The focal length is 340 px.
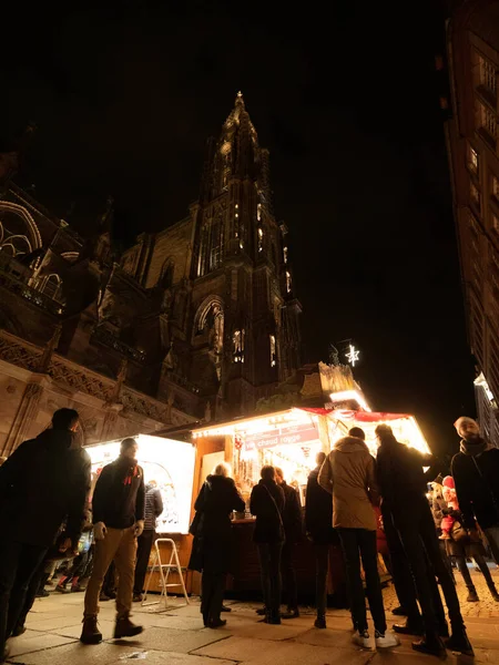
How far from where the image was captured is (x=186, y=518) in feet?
23.1

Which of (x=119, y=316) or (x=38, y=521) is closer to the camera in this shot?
(x=38, y=521)

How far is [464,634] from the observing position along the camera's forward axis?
106 inches

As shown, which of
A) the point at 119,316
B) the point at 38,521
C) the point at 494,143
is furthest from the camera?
the point at 119,316

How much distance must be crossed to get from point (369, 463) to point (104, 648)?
2.93 meters

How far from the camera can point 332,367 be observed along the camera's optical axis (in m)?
11.0

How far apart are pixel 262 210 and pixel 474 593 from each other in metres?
37.1

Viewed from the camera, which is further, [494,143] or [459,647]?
[494,143]

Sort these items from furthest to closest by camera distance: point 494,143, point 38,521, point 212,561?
1. point 494,143
2. point 212,561
3. point 38,521

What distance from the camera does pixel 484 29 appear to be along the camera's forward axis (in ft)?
30.5

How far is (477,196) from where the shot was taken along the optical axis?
15.2m

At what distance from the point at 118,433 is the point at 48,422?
10.3 feet

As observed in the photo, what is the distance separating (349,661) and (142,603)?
14.6 feet

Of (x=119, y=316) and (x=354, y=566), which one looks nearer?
(x=354, y=566)

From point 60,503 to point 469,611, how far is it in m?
5.38

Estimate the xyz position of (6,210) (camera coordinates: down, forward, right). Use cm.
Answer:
(-713, 1958, -1417)

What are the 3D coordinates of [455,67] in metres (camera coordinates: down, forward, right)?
(-8.79, 11.13, 6.81)

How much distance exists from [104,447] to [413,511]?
8.11 m

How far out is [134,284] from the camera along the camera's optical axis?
83.1 feet

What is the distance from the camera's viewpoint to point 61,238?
21438 mm

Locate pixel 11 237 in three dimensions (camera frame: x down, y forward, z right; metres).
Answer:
(-5.39, 19.12, -13.52)

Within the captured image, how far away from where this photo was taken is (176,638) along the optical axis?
3.26 meters

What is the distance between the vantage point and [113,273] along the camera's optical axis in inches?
946
